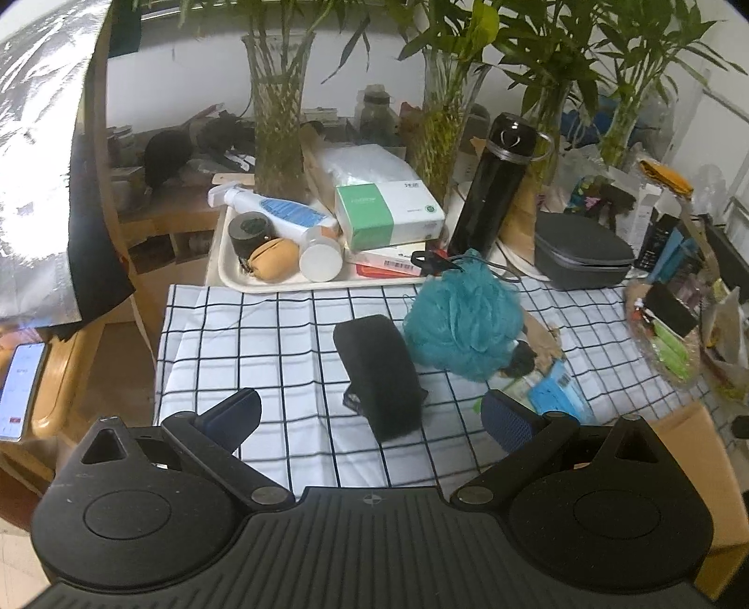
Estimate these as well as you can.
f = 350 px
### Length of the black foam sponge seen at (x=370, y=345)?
It measures roughly 11.3 centimetres.

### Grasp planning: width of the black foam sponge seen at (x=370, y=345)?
Close to 5.7 centimetres.

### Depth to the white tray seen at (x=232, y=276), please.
43.6 centimetres or so.

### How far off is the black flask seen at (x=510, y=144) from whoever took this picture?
Roughly 37.2 centimetres from the viewpoint.

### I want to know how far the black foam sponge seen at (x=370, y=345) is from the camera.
Estimated at 29.8 centimetres.

